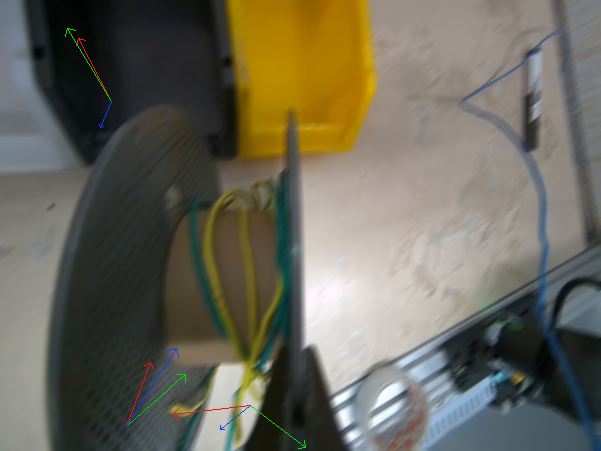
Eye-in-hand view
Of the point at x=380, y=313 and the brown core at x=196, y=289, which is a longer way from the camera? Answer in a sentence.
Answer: Out of the point at x=380, y=313 and the brown core at x=196, y=289, the one further from the camera is the point at x=380, y=313.
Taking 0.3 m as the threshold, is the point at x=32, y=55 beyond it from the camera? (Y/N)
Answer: N
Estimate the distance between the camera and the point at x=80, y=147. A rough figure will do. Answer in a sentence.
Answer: The photo places the point at x=80, y=147 at a depth of 0.18 m.
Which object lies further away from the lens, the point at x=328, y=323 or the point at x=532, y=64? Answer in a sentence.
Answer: When the point at x=328, y=323 and the point at x=532, y=64 are compared by camera distance, the farther is the point at x=532, y=64.
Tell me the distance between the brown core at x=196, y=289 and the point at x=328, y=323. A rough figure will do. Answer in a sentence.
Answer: A straight line from the brown core at x=196, y=289 to the point at x=328, y=323 would be 0.21 m long.
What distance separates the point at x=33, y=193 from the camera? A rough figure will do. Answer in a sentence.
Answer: Along the camera's viewing axis, the point at x=33, y=193 is 0.21 m out.
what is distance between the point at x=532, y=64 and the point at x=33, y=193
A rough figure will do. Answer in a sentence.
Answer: The vector from the point at x=532, y=64 to the point at x=33, y=193 has a length of 0.65 m.
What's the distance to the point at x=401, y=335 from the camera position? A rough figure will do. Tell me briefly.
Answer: The depth of the point at x=401, y=335 is 0.34 m.
